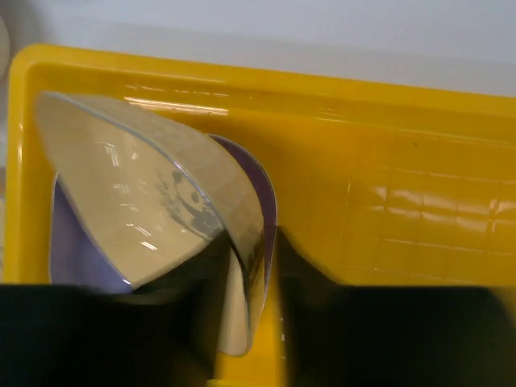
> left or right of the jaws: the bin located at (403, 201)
For the bin located at (403, 201), it's right.
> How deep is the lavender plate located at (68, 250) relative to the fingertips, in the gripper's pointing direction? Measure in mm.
The lavender plate located at (68, 250): 20 mm.
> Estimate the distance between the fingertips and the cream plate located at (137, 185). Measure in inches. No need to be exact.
Around 3 in, I'd say.
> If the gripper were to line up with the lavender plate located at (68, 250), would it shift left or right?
left
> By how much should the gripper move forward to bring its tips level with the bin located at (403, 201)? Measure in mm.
Around 64 mm to go.
